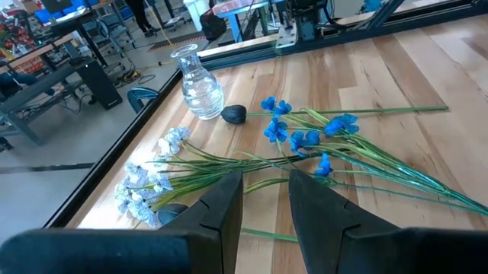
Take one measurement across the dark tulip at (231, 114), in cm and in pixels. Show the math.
Actual size ≈ 4.6 cm
Edges: (220, 114), (245, 114)
Apparent size = 245 - 220 = 25 px
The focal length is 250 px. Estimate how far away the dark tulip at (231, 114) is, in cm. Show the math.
Distance = focal length · actual size / apparent size = 250 · 4.6 / 25 = 46.0 cm
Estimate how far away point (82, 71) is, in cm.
293.9
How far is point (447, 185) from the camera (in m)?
0.249
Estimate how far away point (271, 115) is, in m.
0.437
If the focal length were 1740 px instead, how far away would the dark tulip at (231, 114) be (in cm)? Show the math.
Distance = focal length · actual size / apparent size = 1740 · 4.6 / 25 = 320.2 cm
